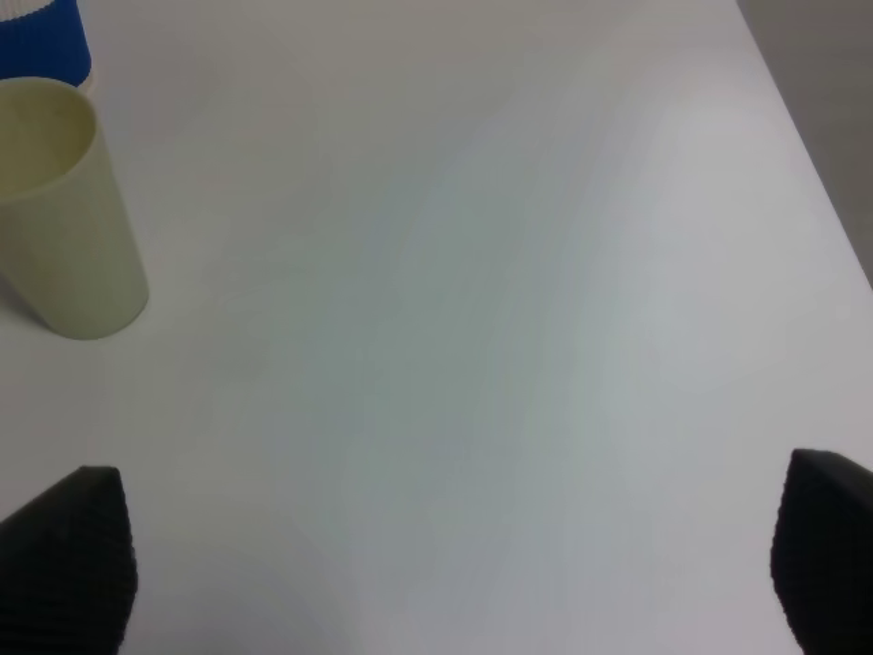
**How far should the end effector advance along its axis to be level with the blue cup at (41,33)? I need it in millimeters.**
The gripper's remaining advance to be level with the blue cup at (41,33) is 361 mm.

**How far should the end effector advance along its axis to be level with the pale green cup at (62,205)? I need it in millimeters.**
The gripper's remaining advance to be level with the pale green cup at (62,205) is 217 mm.

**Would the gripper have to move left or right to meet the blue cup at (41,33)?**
Measured against the claw, the blue cup at (41,33) lies left.

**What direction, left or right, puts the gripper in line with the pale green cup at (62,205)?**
The pale green cup at (62,205) lies to the gripper's left.

